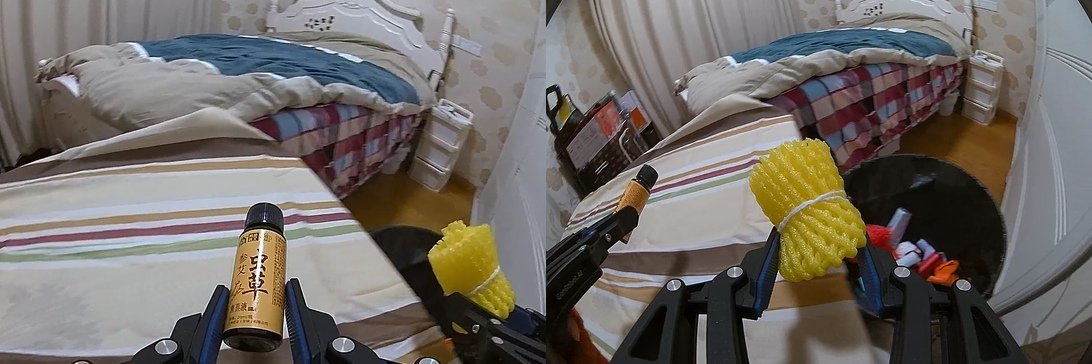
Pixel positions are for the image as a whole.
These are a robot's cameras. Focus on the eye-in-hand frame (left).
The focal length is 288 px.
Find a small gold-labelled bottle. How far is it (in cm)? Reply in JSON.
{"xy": [256, 281], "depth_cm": 11.2}
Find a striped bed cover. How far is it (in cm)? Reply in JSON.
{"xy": [65, 272], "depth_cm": 20.1}
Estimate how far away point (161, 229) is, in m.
0.252
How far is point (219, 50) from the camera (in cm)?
105.5
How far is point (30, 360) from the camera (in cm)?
13.7
